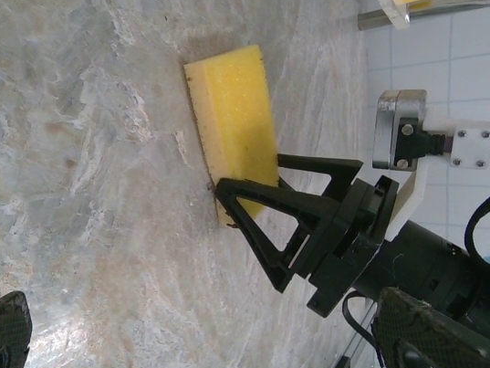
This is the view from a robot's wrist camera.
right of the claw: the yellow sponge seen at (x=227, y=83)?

Yes.

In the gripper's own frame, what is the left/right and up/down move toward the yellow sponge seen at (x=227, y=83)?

Move the gripper 17 millimetres to the right and 27 millimetres up.

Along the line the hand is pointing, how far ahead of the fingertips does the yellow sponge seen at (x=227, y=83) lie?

Close to 160 millimetres.

